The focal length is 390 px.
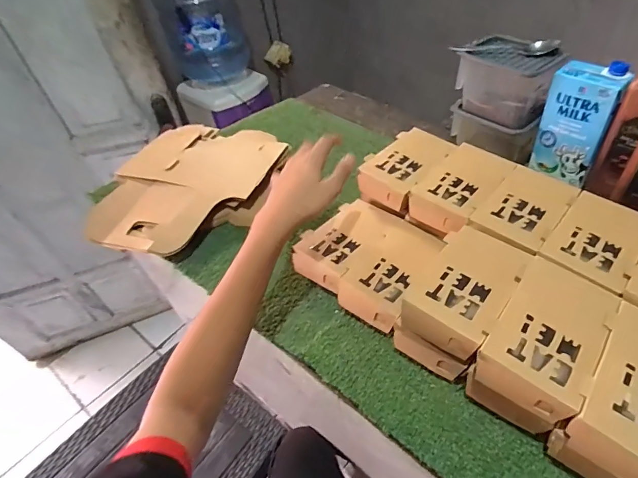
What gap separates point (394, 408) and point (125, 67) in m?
1.14

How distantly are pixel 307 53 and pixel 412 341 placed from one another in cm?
197.0

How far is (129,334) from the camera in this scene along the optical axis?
6.247 ft

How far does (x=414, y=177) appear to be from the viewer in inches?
21.65

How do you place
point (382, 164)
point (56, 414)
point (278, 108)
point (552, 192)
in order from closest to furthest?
point (552, 192) < point (382, 164) < point (278, 108) < point (56, 414)

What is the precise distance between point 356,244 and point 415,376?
0.19 metres

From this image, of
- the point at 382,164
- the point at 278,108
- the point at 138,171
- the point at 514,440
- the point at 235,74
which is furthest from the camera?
the point at 235,74

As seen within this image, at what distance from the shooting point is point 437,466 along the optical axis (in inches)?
14.86

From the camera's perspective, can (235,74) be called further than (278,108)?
Yes

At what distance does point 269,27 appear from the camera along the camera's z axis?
1.92m

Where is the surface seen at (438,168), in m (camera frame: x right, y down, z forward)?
(0.178, -0.103, 0.549)

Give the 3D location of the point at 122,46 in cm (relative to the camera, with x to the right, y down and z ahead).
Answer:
(-51.9, -51.7, 111.1)

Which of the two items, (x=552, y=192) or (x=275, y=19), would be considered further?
(x=275, y=19)

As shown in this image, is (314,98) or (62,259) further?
(62,259)

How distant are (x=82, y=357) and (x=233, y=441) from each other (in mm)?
1219

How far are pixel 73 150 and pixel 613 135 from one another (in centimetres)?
142.4

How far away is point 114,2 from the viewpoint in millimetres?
1079

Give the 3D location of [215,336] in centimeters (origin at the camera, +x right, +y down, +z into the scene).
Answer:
(-10.1, 9.8, 40.4)

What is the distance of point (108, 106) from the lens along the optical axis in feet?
4.15

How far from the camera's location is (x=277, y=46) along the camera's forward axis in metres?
1.97

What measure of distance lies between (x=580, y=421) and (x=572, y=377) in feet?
0.11

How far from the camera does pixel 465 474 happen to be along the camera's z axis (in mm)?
369

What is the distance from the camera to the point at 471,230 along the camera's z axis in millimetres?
460
